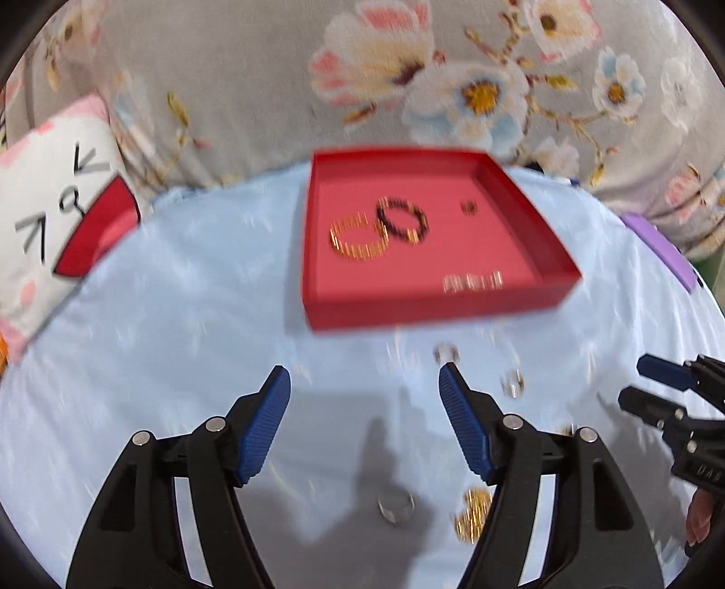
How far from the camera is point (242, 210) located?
1.096ft

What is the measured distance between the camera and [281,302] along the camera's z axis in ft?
0.782

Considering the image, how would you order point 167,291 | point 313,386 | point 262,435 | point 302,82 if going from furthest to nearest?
1. point 302,82
2. point 167,291
3. point 313,386
4. point 262,435

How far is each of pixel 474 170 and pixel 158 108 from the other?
20.10 inches

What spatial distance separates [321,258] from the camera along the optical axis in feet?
0.881

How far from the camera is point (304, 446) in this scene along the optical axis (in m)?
0.152

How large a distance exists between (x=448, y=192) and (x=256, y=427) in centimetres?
35.3

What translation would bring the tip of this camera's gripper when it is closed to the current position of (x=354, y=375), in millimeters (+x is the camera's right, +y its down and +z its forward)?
(-6, 23, 60)

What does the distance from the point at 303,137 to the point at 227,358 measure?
35.5 centimetres

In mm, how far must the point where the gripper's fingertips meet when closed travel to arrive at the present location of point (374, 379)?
63

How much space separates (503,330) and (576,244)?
0.724 feet

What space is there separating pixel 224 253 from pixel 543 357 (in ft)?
1.092

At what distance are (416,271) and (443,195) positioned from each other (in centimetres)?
14.4

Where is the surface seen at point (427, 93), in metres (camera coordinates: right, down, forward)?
(0.098, -0.304, 0.333)

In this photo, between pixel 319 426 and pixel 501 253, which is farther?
pixel 501 253

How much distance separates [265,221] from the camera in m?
0.318

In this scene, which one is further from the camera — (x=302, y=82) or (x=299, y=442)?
(x=302, y=82)

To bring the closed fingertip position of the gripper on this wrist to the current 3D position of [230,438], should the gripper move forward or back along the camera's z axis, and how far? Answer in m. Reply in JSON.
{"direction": "back", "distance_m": 0.065}

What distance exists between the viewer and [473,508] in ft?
0.391

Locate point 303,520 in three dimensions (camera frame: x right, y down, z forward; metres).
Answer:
(-0.034, 0.129, 0.117)

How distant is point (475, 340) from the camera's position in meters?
0.210

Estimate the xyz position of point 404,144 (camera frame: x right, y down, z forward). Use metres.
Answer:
(0.070, -0.249, 0.412)

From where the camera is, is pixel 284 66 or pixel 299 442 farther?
pixel 284 66

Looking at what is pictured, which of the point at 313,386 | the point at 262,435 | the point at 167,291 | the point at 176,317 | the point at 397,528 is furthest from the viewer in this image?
the point at 167,291

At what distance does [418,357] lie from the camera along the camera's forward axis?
0.658ft

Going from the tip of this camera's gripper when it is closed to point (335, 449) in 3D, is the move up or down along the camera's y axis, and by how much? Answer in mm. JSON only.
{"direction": "down", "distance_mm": 61}

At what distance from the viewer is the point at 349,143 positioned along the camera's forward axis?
1.332ft
